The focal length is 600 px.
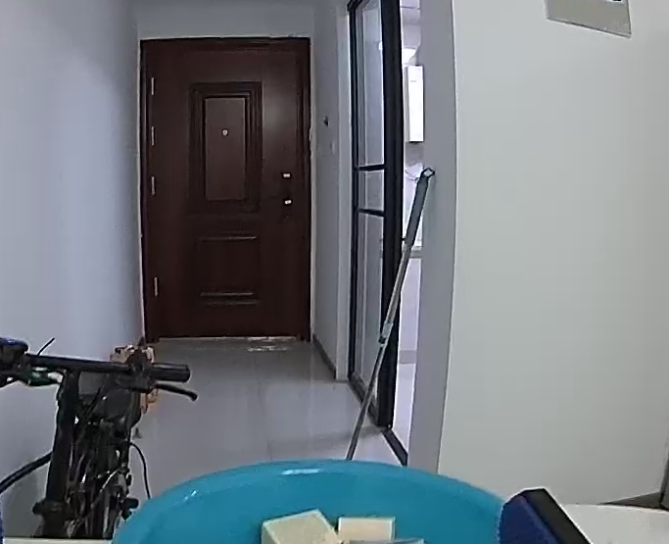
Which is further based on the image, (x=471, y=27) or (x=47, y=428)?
(x=47, y=428)

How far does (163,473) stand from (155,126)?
2.617 meters

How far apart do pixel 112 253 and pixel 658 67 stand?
8.853 feet

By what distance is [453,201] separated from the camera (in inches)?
65.85

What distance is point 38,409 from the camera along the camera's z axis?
5.679 feet

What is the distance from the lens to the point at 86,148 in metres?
2.470

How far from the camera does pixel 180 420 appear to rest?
2.820 m

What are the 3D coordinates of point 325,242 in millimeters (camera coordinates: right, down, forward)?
(-55, -190, 3909)

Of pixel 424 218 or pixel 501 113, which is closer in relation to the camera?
pixel 501 113

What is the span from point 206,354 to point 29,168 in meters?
2.501

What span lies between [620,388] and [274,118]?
304.7 centimetres

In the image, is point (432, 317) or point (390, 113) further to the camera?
point (390, 113)

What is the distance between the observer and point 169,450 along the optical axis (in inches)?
97.29

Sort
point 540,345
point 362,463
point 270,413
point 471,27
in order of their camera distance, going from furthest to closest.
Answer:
1. point 270,413
2. point 540,345
3. point 471,27
4. point 362,463

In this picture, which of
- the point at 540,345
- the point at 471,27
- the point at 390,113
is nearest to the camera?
the point at 471,27

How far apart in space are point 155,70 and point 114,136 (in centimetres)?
113.3

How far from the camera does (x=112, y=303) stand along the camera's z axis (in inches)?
121.64

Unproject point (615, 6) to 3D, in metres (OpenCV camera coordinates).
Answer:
(0.920, -0.851, 1.649)

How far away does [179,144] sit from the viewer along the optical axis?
4.059 meters

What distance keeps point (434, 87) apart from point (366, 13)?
1.401 meters

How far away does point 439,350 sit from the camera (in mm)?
1796

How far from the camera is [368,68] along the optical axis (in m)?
2.942

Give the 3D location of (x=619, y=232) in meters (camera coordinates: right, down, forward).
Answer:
(0.903, -0.135, 1.751)
